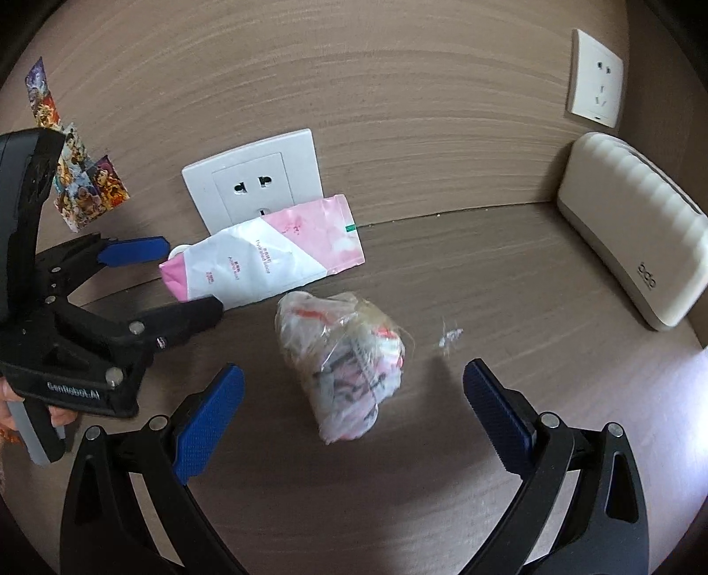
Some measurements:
Is it more than 3 in from the camera to point 444,228? Yes or no?
yes

What's the distance from my viewpoint to point 509,430? [inches]
2.7

Give me the range from the camera to point 517,399. [inches]
3.0

Calculate the distance from point 369,449 to point 206,87. [inches]
8.2

Report the depth difference of point 555,201 with respect to point 369,449. [inches]
4.1

What is the depth value of point 419,479? [inches]
3.8

From the camera, how far is point 206,87? [inches]
4.1

